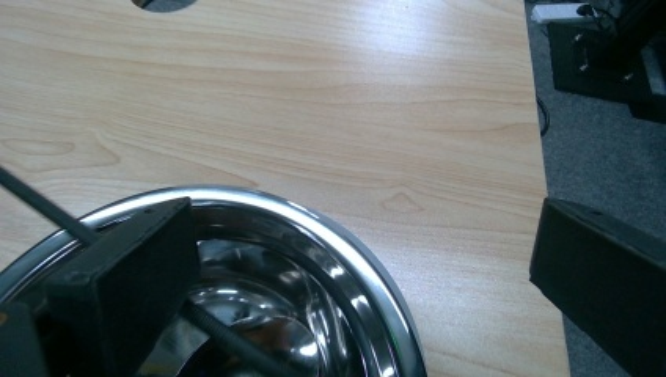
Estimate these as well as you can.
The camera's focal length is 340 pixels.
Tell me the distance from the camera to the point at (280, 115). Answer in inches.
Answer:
~7.6 inches.
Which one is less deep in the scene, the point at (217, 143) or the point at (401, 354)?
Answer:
The point at (401, 354).
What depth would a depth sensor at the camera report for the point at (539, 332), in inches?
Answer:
~6.0 inches.
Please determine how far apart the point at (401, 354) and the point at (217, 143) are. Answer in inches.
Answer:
~5.4 inches.
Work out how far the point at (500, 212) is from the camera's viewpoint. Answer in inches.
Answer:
~6.9 inches.
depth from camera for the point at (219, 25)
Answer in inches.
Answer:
~8.6 inches.
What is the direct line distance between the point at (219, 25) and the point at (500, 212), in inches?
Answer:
~8.0 inches.
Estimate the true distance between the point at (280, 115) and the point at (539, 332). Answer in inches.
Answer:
~6.6 inches.
